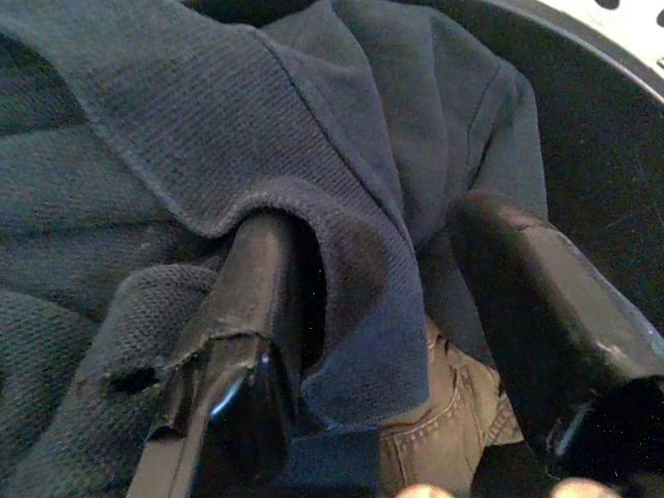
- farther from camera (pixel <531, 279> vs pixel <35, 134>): Pixel <35, 134>
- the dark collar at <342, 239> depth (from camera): 83 millimeters
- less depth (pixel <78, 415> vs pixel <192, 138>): Pixel <78, 415>
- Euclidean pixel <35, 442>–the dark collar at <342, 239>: 61 millimeters
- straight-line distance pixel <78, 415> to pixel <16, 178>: 51 millimeters
